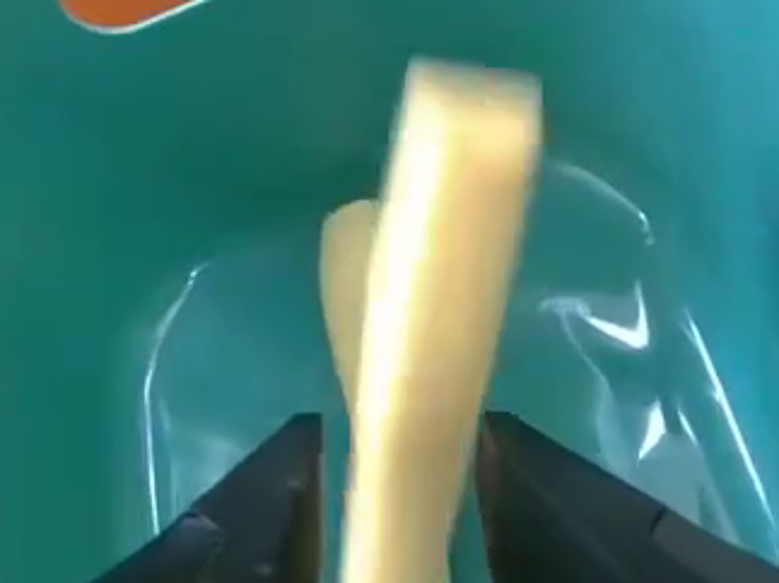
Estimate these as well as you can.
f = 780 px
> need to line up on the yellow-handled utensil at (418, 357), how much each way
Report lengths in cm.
0.0 cm to the right and 1.6 cm up
